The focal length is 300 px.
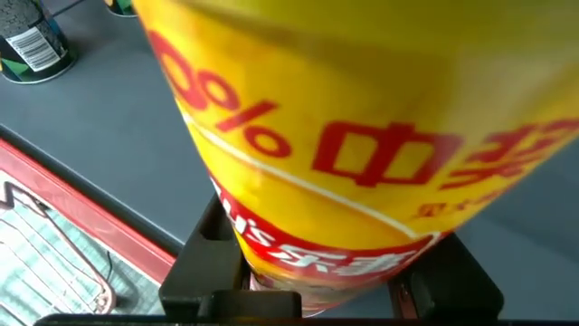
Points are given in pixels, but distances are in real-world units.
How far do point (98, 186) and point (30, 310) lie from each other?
1.188 metres

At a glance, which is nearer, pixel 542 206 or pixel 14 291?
pixel 542 206

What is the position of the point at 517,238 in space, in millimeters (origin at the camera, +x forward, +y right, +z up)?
(226, 171, -56)

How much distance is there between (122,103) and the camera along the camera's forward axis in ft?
0.910

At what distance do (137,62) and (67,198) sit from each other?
0.504ft

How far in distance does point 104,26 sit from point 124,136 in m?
0.165

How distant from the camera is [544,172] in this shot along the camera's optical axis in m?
0.258

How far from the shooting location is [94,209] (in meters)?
0.228

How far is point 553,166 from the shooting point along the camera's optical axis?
0.860 feet

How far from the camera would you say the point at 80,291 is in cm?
104.2

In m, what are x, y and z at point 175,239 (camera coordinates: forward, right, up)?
(0.215, -0.083, -0.054)

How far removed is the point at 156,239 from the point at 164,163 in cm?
6.2

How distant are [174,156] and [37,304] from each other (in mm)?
1203

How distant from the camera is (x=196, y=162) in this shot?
0.246 metres

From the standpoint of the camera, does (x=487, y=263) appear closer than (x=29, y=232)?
Yes

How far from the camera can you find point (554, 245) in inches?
8.85

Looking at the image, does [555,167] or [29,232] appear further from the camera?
[29,232]

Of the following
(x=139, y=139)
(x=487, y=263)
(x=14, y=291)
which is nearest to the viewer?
(x=487, y=263)

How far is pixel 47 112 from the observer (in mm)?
266

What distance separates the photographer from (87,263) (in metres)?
1.065

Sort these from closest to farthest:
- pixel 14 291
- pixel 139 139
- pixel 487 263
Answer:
pixel 487 263, pixel 139 139, pixel 14 291

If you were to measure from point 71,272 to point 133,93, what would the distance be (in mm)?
1106

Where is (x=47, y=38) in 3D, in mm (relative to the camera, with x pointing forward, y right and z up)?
(264, -217, 113)
